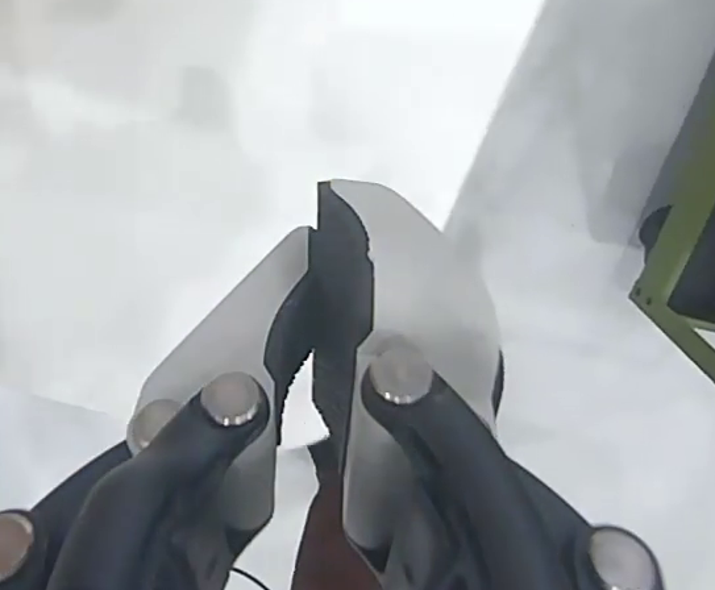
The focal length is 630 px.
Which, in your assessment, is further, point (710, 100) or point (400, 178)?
point (710, 100)

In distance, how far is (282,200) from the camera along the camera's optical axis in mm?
230

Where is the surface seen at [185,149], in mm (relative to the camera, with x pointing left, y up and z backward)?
(63, 52, -219)

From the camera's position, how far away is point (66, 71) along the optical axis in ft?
0.670

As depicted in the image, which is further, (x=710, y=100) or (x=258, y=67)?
(x=710, y=100)

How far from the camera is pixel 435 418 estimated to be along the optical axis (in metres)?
0.084

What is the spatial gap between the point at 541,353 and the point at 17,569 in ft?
3.218

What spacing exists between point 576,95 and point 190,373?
843mm

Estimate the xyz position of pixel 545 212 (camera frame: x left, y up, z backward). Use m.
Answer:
(-0.263, 0.119, -0.896)

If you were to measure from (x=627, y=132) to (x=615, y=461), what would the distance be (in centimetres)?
56.5

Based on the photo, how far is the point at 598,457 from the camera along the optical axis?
1.095m

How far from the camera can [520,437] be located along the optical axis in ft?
3.488

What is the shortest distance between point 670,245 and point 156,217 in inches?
28.99

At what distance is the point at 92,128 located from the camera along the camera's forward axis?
0.214m

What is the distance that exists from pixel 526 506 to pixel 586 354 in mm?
990

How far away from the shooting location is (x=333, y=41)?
0.670 ft

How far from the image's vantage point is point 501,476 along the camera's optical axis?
0.078m

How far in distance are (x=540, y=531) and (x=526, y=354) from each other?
95.4 centimetres

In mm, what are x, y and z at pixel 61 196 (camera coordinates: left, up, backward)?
(111, 36, -225)

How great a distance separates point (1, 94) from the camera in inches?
8.15
